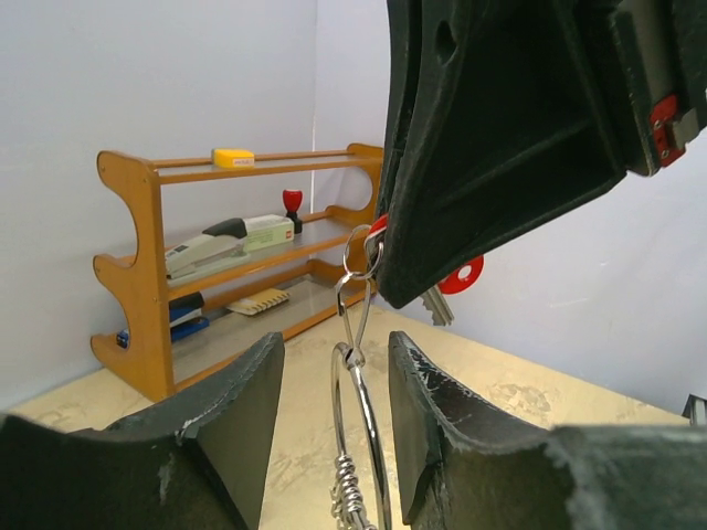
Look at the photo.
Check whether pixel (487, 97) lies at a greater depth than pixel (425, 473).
Yes
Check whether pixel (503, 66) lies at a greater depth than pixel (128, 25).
No
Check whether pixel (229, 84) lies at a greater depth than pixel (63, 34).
Yes
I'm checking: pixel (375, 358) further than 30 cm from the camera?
Yes
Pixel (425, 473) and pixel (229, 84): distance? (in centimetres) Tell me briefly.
Roughly 75.3 cm in a straight line.
